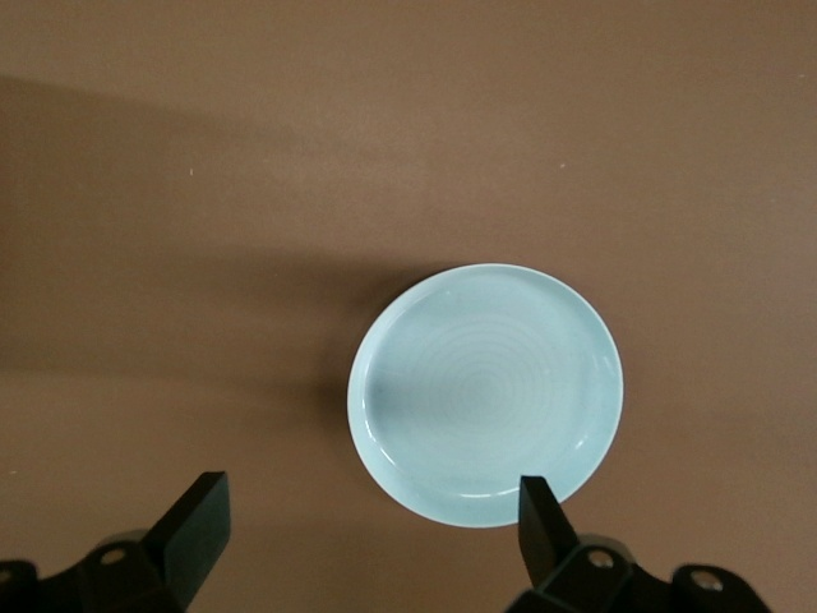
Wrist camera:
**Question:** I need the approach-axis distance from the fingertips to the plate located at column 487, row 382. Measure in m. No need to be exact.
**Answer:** 0.18 meters

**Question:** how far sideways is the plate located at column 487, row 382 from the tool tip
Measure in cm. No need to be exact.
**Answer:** 6 centimeters to the right

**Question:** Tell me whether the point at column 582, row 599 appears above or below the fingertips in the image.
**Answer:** below

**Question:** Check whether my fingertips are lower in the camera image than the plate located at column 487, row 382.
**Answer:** yes

